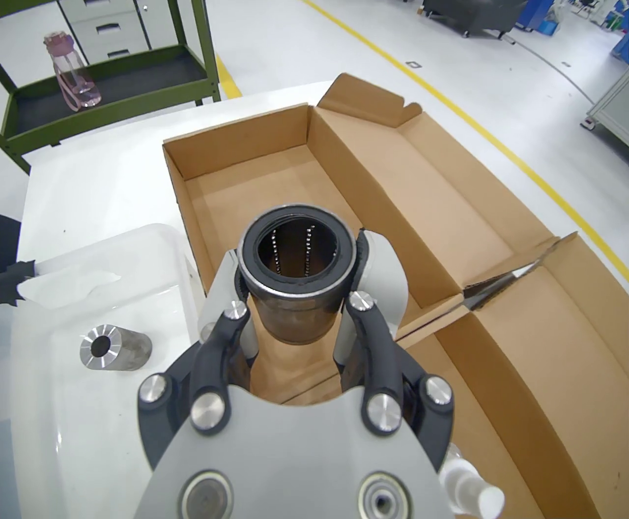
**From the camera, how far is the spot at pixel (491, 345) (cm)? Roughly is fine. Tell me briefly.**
It's 19 cm away.

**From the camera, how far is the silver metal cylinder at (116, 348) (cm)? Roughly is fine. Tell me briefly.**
It's 19 cm away.

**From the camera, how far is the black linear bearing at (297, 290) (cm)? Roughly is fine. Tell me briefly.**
It's 10 cm away.

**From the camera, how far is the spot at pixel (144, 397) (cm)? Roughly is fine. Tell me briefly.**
It's 6 cm away.

